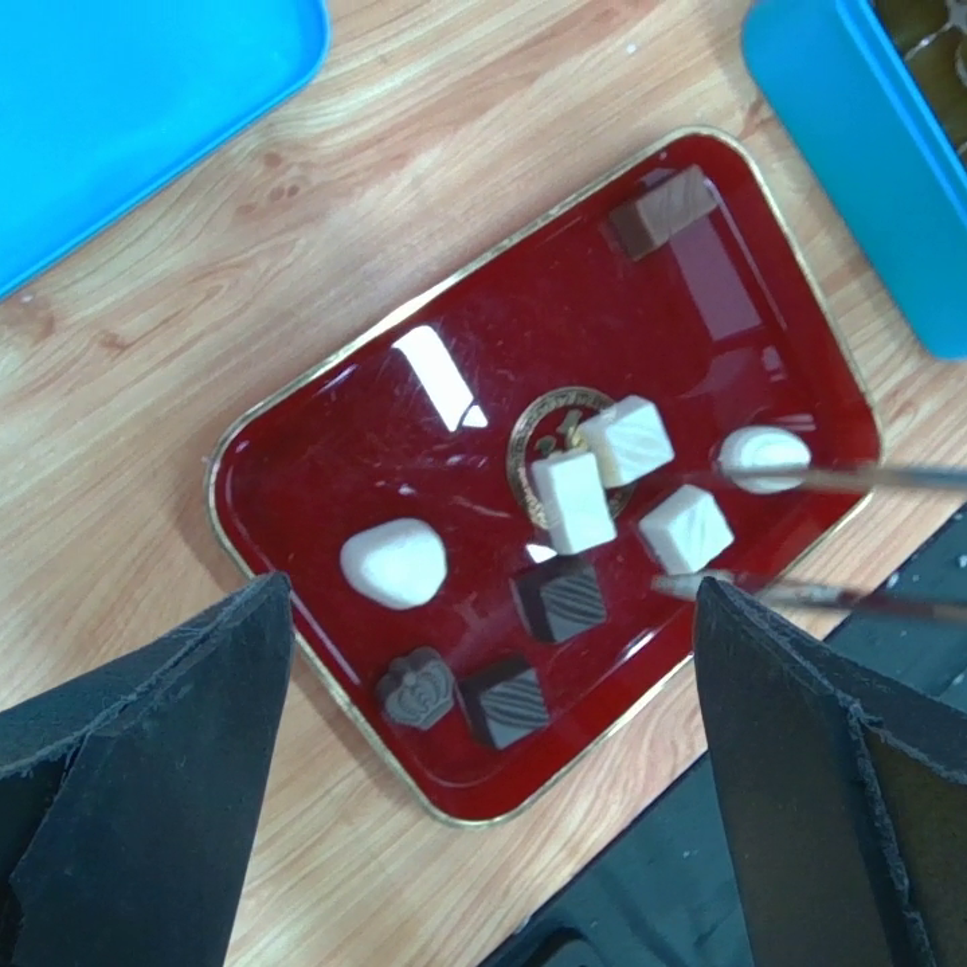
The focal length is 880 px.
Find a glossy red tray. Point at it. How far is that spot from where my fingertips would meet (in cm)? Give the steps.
Where the fingertips would meet: at (491, 603), depth ≈ 14.9 cm
Glossy red tray: at (564, 327), depth ≈ 32.3 cm
Forward = object depth − fingertip depth = 32.3 − 14.9 = 17.4 cm
Right of the fingertips ≈ 2.6 cm
Down from the fingertips ≈ -8.0 cm
Distance = √(forward² + right² + down²) = √(17.4² + 2.6² + (-8.0)²) = 19.3 cm
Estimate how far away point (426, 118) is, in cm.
30.2
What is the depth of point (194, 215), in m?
0.276
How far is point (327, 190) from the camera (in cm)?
29.1
